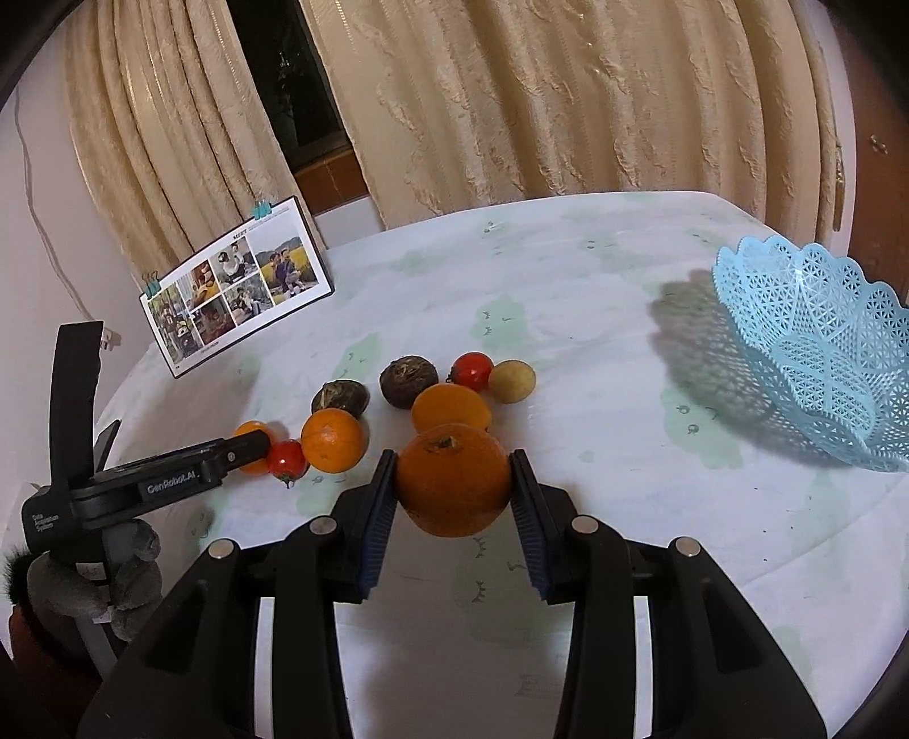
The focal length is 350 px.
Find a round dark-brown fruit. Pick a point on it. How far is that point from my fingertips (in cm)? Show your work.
Where the fingertips would meet: pixel (453, 469), depth ≈ 12.9 cm
Round dark-brown fruit: pixel (405, 378), depth ≈ 22.2 cm
Forward = object depth - fingertip depth = 22.2 - 12.9 = 9.3 cm
Right of the fingertips ≈ -3.0 cm
Down from the fingertips ≈ -3.3 cm
Straight-line distance = √(forward² + right² + down²) = √(9.3² + (-3.0)² + (-3.3)²) = 10.3 cm
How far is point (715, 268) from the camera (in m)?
0.157
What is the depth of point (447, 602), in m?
0.130
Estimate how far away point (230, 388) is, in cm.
32.6
